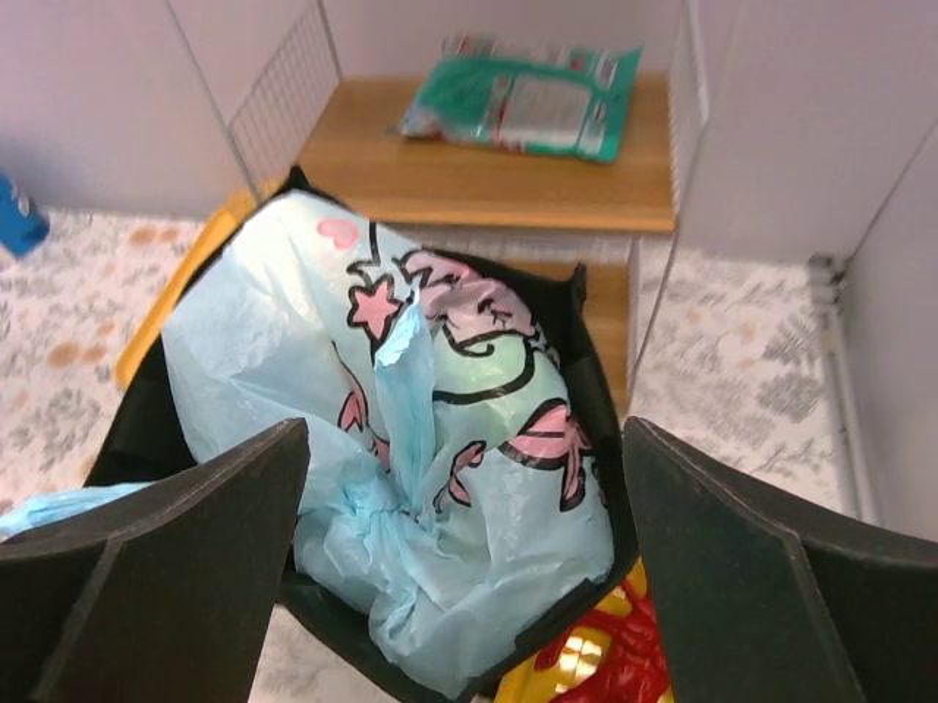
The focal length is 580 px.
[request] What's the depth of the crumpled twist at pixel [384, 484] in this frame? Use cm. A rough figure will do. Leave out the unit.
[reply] 31
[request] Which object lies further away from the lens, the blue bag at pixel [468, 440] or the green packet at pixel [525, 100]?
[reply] green packet
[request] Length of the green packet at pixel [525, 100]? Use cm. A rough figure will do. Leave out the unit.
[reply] 16
